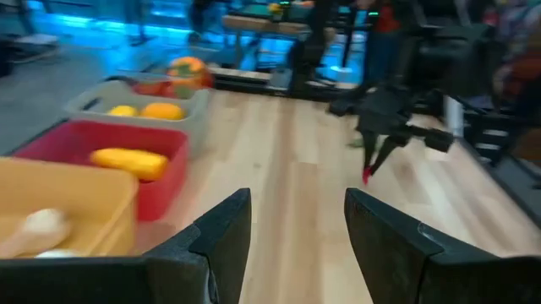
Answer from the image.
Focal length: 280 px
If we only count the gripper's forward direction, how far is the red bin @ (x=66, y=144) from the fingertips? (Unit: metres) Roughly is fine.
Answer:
0.28 m
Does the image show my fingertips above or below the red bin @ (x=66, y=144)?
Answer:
Below
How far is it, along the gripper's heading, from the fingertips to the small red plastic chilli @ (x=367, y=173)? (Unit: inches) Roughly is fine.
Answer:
12 in
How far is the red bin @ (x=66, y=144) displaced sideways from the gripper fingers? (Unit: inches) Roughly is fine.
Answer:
Left: 12 in
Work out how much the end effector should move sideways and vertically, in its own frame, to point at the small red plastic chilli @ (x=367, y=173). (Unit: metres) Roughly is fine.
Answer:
Right: 0.14 m, down: 0.12 m
